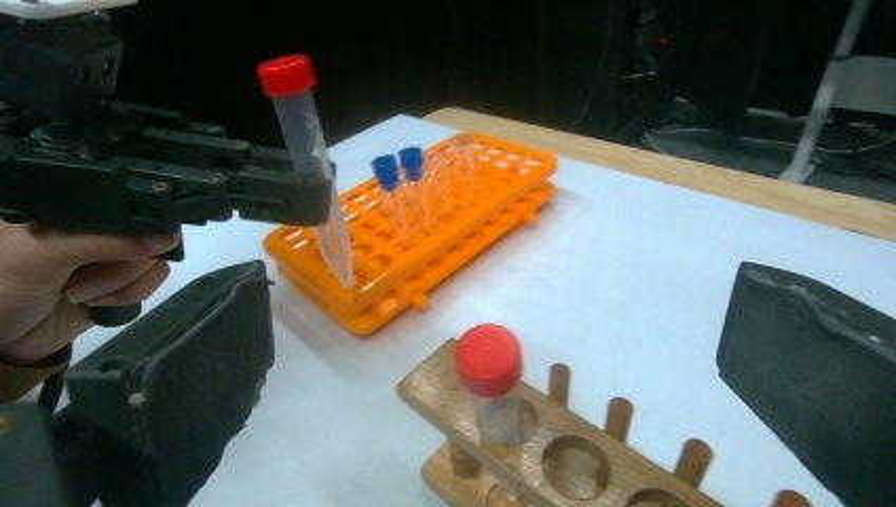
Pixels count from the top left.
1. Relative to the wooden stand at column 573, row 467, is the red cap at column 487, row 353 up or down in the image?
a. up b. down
a. up
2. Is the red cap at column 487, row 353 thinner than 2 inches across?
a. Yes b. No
a. Yes
